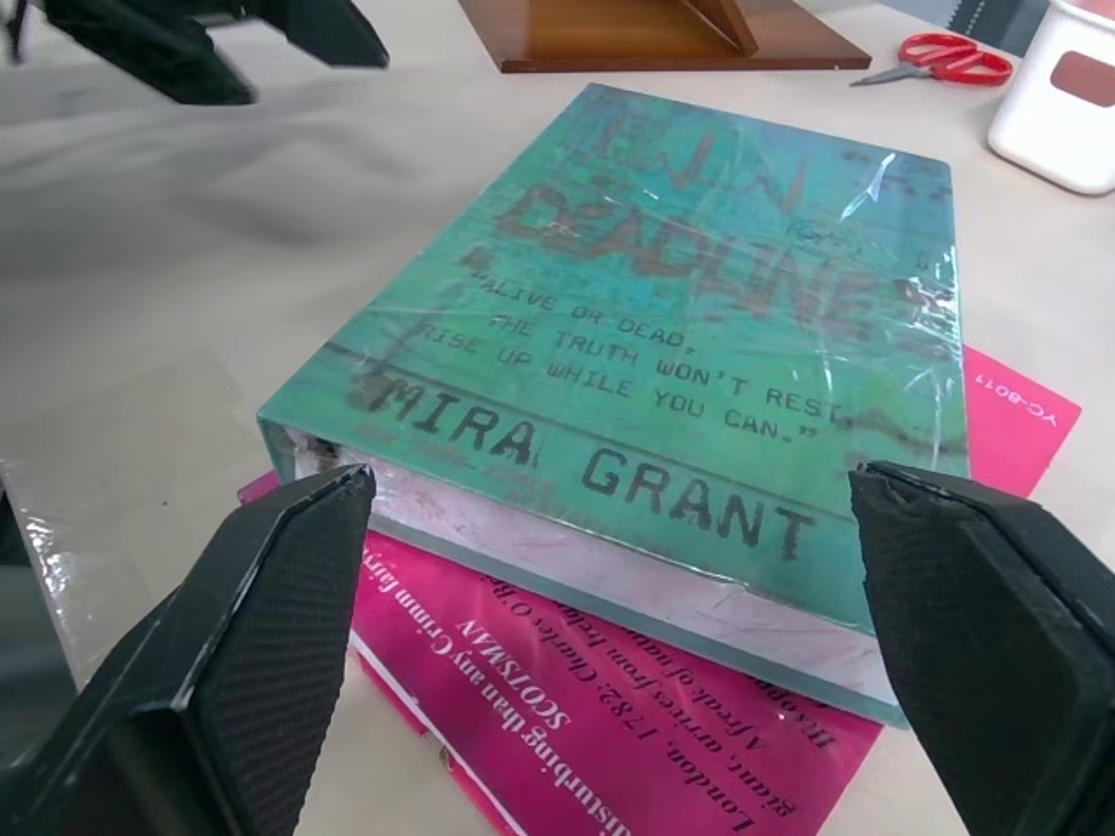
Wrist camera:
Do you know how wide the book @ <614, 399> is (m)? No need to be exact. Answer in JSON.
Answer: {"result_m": 0.16}
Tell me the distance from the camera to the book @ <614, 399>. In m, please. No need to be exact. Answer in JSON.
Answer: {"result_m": 0.17}
